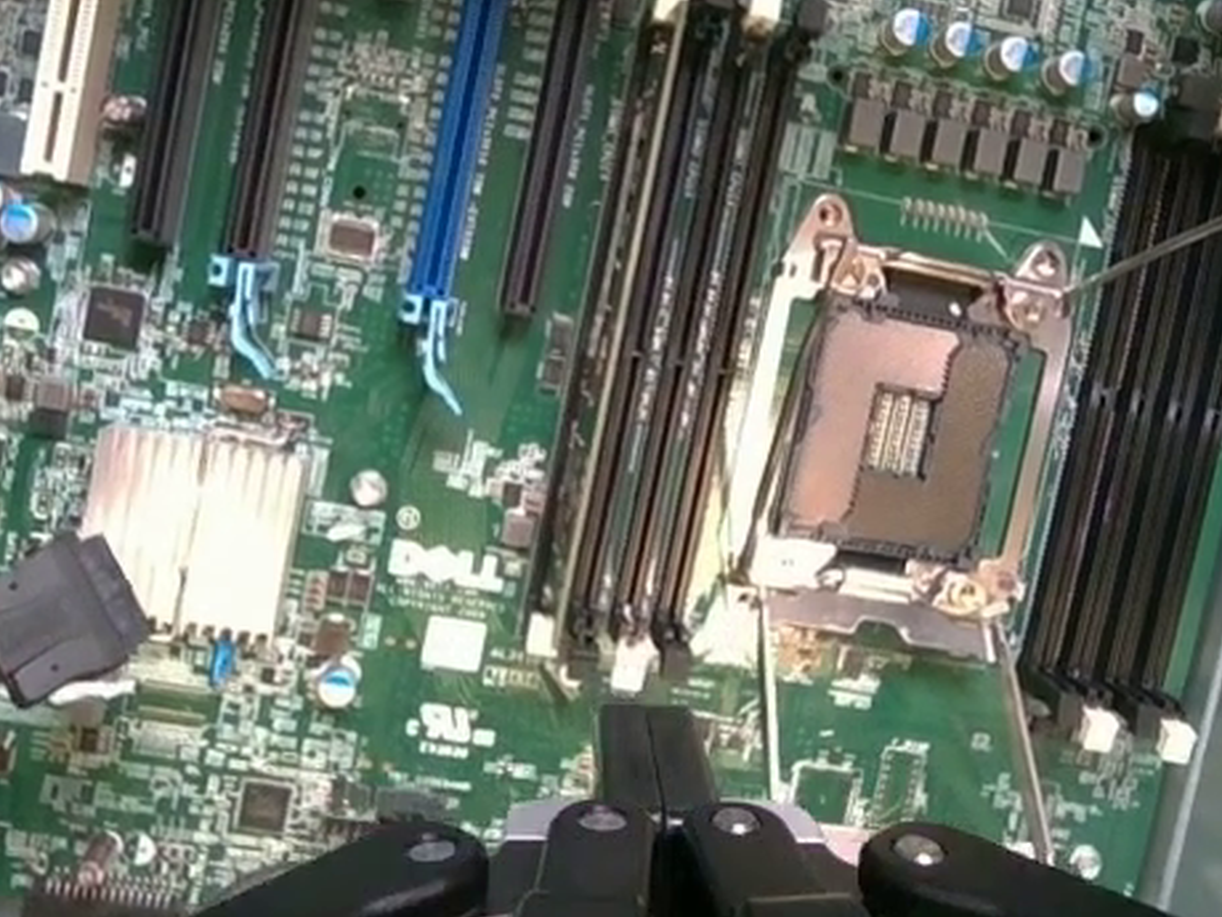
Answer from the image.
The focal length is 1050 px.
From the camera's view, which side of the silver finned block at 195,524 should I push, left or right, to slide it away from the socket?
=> right
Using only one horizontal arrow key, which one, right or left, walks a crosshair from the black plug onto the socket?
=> right
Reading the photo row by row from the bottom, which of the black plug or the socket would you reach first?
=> the black plug
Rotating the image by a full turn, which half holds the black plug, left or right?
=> left
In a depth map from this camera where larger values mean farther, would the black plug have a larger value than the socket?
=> no
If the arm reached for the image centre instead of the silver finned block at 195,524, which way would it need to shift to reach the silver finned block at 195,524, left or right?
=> left
